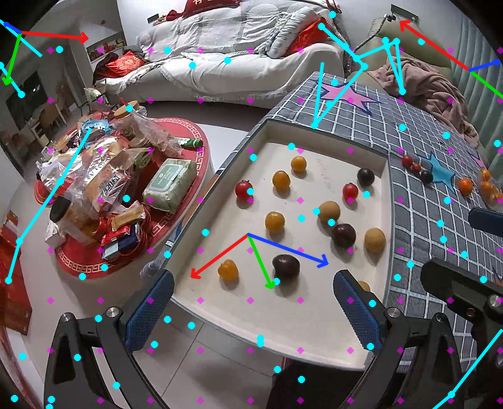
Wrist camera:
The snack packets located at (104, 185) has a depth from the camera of 0.401 m.
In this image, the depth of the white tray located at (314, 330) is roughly 0.157 m.
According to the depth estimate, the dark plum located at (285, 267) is 0.173 m from the camera.
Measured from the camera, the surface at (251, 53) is 1.027 m away.
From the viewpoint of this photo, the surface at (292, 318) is 0.166 m away.
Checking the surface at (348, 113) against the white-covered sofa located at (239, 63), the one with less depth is the surface at (348, 113).
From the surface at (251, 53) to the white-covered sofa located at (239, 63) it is 0.240 m.
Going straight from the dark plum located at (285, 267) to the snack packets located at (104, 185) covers 0.502 m.
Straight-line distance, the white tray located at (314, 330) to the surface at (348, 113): 0.435 m.
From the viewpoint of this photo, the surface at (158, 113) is 1.514 m away.
